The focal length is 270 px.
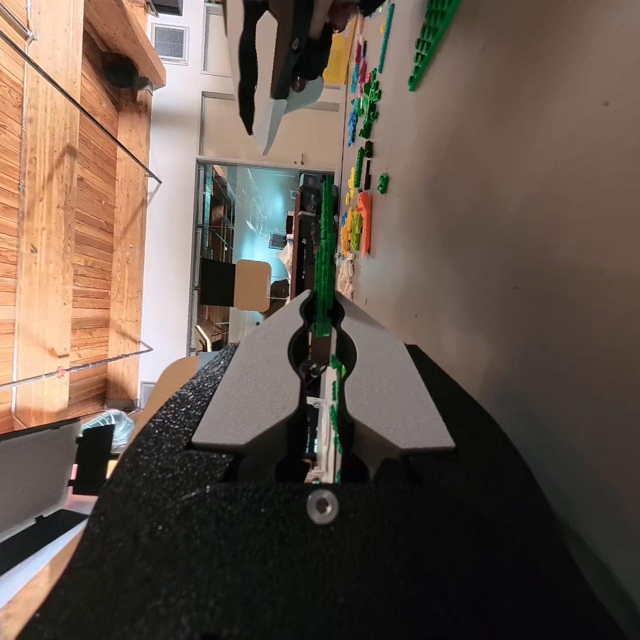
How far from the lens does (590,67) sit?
67 mm

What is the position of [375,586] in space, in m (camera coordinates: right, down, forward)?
(0.008, 0.040, 0.041)

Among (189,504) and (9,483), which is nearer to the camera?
(189,504)

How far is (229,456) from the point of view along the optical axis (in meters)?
0.062

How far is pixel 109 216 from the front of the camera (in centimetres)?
364.7

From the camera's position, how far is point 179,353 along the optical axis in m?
3.927

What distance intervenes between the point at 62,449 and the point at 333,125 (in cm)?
479.6

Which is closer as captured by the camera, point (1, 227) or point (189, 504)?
point (189, 504)

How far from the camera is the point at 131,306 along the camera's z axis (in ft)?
12.384

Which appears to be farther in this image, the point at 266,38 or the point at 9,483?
the point at 9,483

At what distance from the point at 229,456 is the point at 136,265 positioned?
4.578 m

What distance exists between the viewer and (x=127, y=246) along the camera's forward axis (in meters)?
3.752

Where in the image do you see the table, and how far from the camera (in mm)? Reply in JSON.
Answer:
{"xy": [519, 242], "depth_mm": 86}

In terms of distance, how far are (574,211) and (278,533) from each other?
10.0 cm

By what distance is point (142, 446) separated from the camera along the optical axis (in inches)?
2.48

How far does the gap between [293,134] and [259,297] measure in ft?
11.236

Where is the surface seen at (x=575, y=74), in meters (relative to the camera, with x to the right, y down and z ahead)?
(0.068, -0.065, 0.071)

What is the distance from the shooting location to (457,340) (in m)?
0.117
